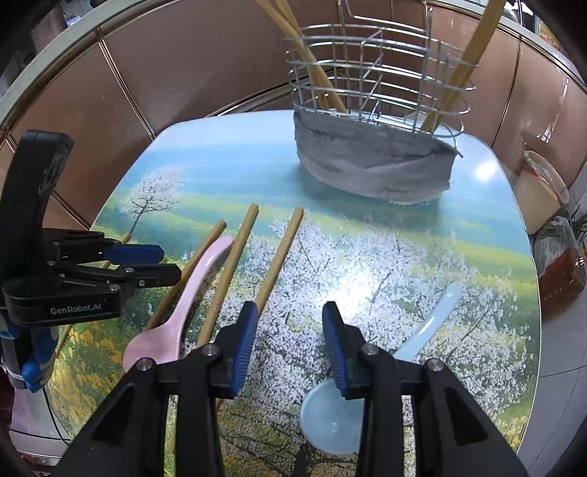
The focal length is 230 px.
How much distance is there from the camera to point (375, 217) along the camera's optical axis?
187 millimetres

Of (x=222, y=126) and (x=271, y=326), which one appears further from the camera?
(x=222, y=126)

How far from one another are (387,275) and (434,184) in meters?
0.083

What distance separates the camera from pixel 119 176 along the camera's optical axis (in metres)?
0.370

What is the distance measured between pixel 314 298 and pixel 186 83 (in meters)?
0.468

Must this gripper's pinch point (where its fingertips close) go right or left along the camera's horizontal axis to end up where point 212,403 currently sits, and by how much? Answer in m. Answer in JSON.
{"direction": "left", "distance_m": 0.025}

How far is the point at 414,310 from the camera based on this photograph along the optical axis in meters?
0.143

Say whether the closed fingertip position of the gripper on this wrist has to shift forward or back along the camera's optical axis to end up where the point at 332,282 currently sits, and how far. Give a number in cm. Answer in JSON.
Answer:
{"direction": "forward", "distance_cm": 3.6}

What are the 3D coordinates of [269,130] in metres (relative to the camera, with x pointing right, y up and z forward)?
(-0.030, 0.162, 0.282)

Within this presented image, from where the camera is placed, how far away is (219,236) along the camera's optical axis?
204 mm

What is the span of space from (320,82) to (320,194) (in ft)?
0.342

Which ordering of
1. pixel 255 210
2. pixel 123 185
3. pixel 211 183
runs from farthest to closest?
1. pixel 123 185
2. pixel 211 183
3. pixel 255 210

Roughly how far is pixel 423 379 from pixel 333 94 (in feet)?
0.612

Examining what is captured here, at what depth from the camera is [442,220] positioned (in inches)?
6.84

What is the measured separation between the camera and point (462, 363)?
4.47 inches

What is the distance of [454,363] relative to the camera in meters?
0.115

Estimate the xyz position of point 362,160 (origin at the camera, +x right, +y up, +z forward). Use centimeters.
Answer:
(5.3, 6.4, 15.3)

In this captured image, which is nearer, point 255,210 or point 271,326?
point 271,326

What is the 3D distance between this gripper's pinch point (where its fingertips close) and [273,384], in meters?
0.060

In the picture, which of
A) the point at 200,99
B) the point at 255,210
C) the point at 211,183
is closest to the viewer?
the point at 255,210

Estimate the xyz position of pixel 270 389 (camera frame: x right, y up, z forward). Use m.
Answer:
(-0.014, -0.098, 0.133)

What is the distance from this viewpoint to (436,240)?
166mm

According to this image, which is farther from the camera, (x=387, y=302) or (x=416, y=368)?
(x=387, y=302)

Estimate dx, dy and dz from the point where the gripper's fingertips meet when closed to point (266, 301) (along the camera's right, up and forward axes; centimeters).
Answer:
(-1.9, -0.4, 3.7)

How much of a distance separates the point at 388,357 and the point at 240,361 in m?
0.056

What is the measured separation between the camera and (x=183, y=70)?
0.307 m

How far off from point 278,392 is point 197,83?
20.62 inches
